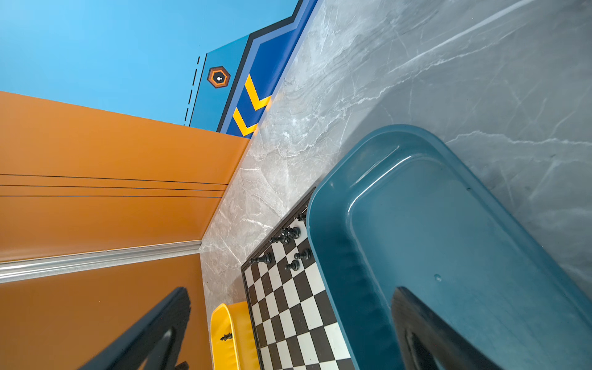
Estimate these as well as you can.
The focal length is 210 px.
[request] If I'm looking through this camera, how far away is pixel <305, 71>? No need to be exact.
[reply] 380 millimeters.
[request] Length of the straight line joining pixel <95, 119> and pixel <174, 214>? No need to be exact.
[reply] 394 millimeters.
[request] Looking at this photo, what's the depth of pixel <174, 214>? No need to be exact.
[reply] 737 millimeters.
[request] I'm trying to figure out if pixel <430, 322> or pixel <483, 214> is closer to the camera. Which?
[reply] Pixel <430, 322>.
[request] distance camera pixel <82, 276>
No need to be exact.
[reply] 709 millimeters.
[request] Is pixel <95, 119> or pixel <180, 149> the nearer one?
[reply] Pixel <95, 119>.
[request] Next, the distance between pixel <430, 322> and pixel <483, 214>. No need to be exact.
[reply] 155 millimeters.
